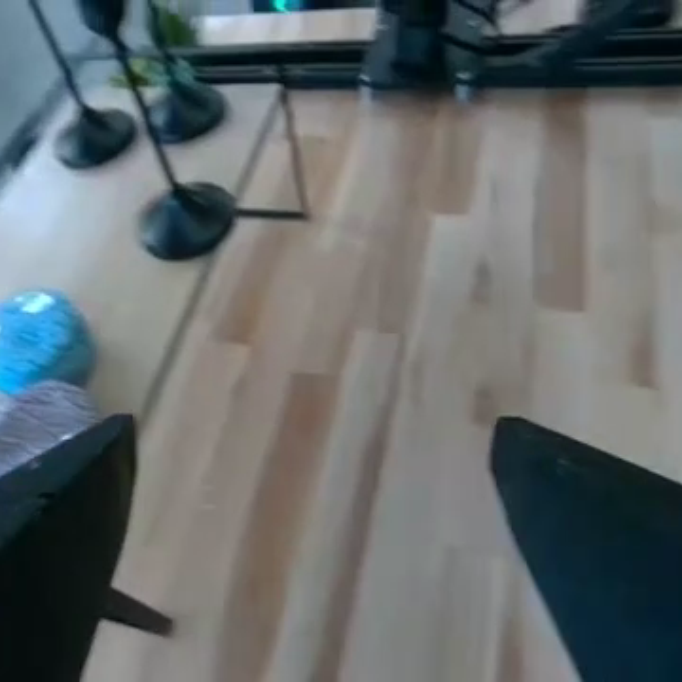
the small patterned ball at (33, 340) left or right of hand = left
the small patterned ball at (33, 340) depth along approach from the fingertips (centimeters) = 21
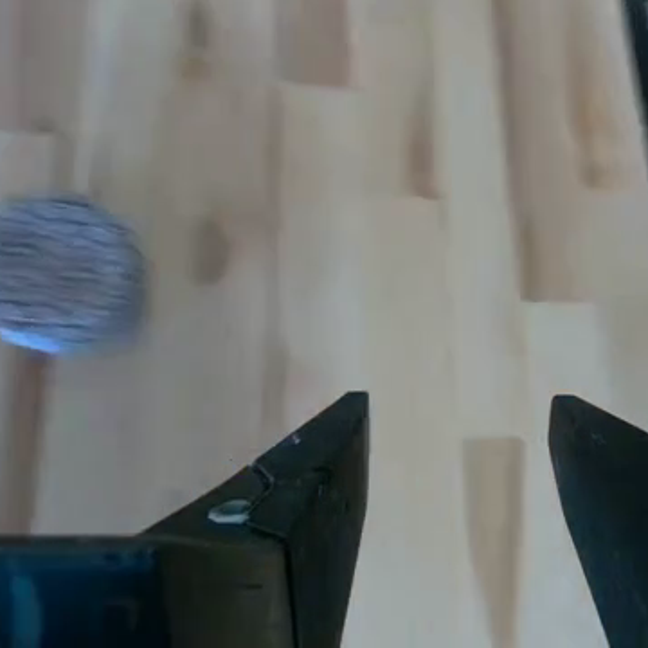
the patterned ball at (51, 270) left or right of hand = left
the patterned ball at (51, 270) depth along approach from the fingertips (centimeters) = 12
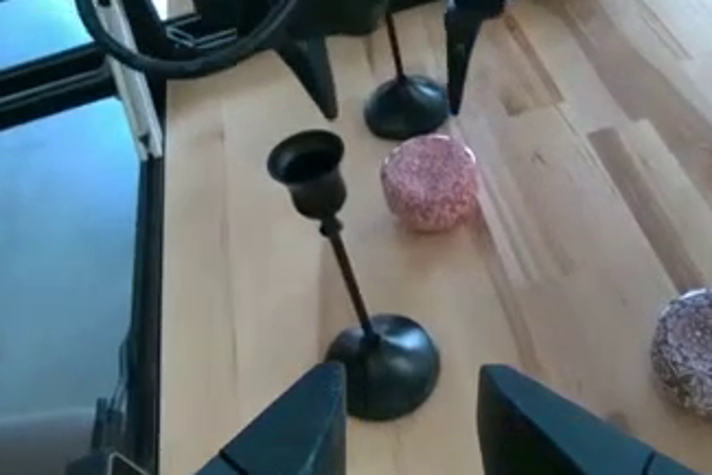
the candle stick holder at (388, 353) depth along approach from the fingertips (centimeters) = 26
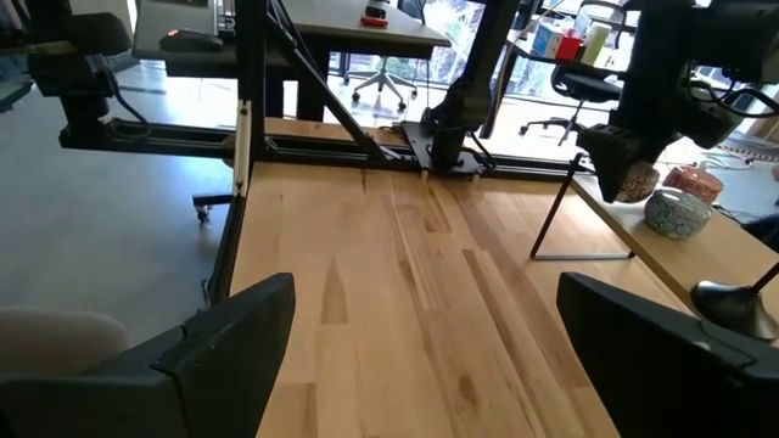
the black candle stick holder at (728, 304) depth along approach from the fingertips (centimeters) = 20
